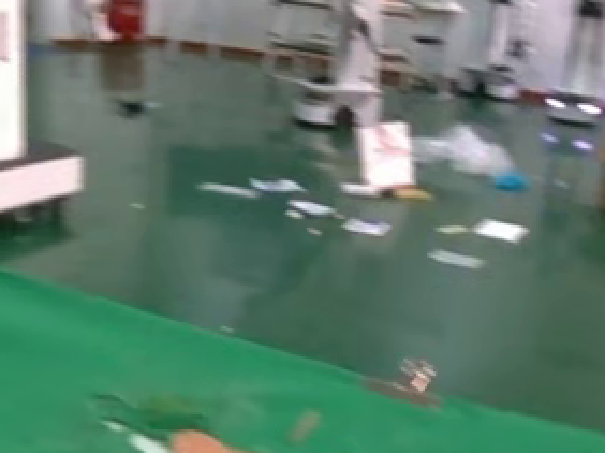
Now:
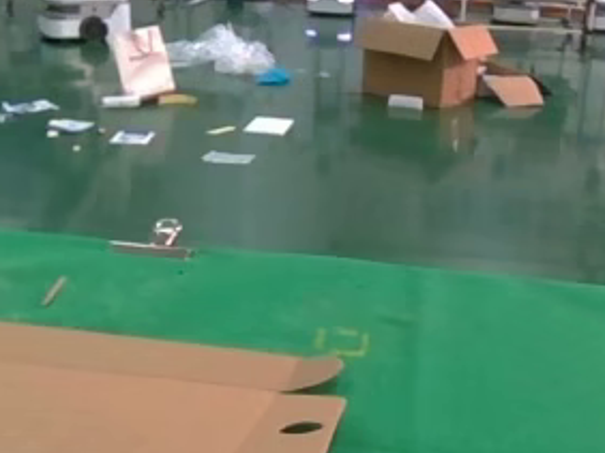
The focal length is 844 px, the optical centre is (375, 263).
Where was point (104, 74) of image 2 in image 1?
[346, 160]
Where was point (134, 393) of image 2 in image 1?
out of view
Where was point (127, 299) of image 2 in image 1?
[374, 448]
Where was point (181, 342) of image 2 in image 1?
out of view
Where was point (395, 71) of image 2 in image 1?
out of view
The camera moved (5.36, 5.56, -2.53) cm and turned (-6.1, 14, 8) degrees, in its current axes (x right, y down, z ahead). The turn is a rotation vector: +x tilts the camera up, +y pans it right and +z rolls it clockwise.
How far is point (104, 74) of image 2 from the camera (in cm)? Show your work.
Match in image 1: (346, 160)
Lens distortion: small
Without the rotation = (346, 160) rotated by (6.1, -14, -8) degrees = (110, 81)
Disparity in y = 81 - 74 = 7 px, too small to triangulate
Depth by eye ≈ 427.3 cm
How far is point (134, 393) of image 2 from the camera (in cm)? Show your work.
Match in image 1: out of view, so can't triangulate
Depth by eye ≈ 51.5 cm
